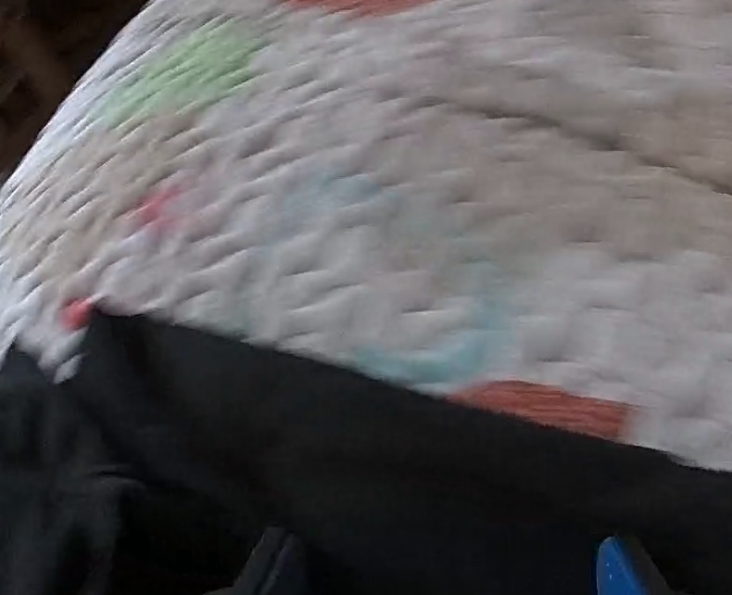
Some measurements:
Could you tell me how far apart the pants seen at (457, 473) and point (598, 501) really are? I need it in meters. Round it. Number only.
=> 0.03
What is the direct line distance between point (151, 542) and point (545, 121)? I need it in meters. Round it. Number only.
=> 0.20
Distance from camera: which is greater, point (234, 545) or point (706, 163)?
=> point (706, 163)
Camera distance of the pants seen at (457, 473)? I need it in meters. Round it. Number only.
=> 0.13
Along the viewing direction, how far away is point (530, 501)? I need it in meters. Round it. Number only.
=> 0.12
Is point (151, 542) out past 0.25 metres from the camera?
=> nope
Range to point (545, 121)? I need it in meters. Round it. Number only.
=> 0.21
